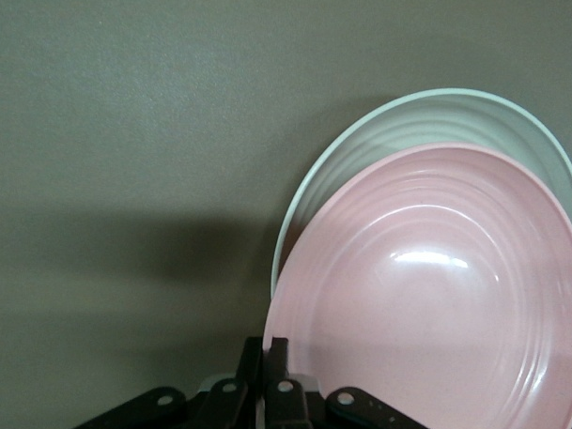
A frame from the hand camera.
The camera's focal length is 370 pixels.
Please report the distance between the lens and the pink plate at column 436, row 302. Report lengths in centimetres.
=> It's 18.8 cm away.
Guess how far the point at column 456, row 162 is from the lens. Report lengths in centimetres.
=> 17.1 cm.
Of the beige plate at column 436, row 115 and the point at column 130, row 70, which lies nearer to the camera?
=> The point at column 130, row 70 sits closer.
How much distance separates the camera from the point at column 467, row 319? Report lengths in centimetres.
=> Looks like 19.4 cm.
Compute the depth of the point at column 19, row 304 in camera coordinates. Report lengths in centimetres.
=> The point at column 19, row 304 sits about 17.1 cm away.
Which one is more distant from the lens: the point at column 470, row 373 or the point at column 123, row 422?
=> The point at column 470, row 373, I'd say.
